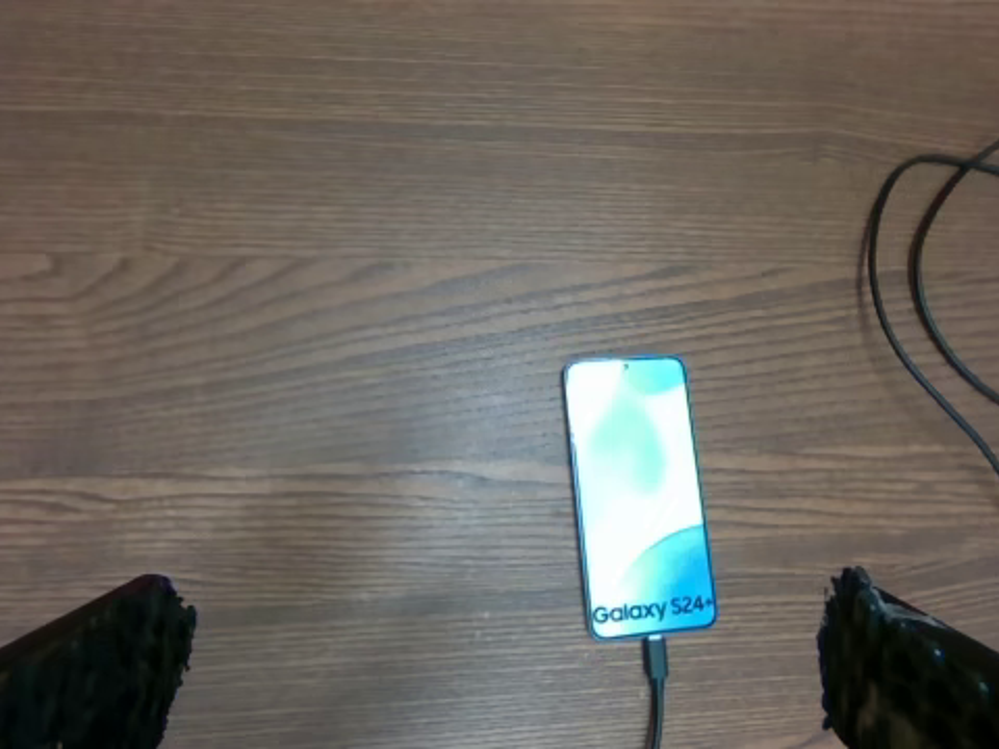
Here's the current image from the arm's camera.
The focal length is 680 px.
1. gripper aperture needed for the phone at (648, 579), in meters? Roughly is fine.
0.07 m
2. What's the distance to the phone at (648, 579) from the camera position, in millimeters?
380 mm
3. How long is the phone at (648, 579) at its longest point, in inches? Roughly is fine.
6 in
